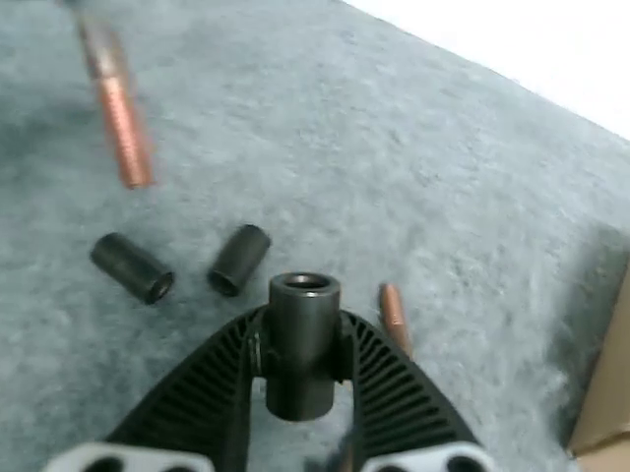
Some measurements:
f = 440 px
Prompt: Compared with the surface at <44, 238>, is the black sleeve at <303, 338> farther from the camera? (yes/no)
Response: No

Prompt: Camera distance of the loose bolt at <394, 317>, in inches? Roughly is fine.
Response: I'd say 8 in.

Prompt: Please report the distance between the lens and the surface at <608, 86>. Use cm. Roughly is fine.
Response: Around 38 cm.

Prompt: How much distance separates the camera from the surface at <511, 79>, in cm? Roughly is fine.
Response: 42 cm.

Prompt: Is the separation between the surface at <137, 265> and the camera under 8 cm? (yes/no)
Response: No

